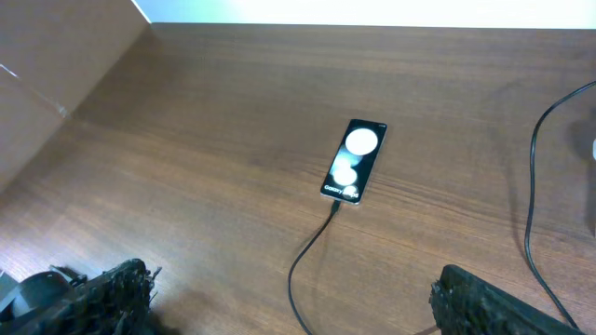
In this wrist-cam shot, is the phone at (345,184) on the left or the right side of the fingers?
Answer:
Right
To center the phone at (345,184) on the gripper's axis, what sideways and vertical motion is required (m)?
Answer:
Right by 0.082 m and down by 0.171 m
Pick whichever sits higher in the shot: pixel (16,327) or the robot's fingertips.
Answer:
The robot's fingertips
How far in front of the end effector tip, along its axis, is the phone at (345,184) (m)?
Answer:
0.386 m
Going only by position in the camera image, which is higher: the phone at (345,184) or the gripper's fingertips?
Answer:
The phone at (345,184)
